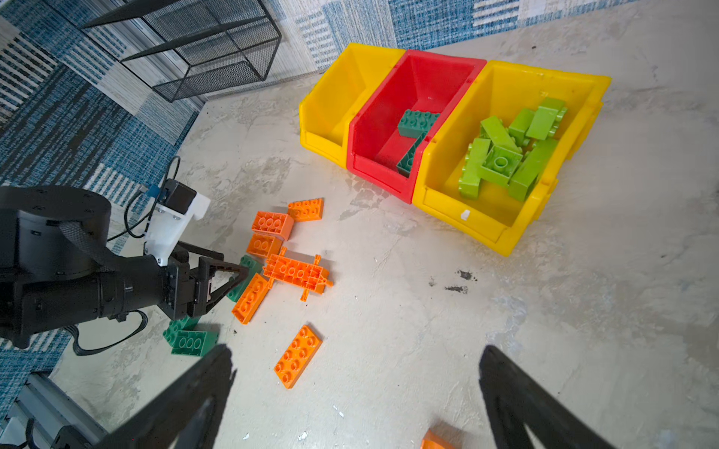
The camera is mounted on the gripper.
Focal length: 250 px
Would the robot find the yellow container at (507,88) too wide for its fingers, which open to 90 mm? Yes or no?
yes
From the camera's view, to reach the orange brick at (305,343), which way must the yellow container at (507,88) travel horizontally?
left
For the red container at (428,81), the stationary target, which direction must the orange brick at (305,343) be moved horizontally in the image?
right
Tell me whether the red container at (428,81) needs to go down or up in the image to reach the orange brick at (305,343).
down
